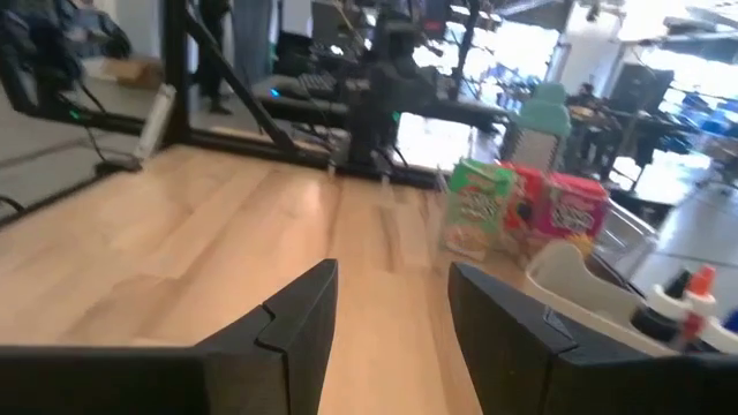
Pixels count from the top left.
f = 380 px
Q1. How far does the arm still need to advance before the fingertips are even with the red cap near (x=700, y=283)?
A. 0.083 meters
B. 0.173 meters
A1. B

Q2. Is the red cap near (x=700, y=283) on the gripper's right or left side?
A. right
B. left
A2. A

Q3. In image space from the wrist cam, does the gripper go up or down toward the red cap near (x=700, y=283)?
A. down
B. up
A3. A

